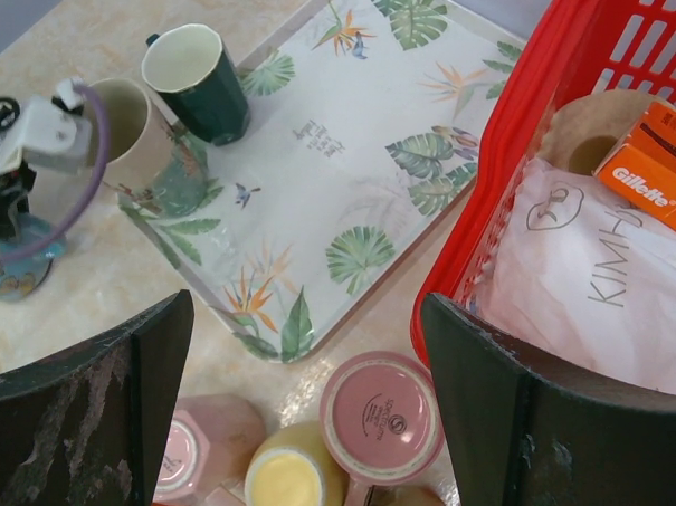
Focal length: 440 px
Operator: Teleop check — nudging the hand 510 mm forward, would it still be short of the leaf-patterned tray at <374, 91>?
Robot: nope
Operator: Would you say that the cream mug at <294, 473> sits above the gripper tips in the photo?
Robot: nope
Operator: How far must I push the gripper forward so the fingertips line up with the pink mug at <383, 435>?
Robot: 8 mm
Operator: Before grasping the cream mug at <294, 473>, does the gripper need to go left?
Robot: yep
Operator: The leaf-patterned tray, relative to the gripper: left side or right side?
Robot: right
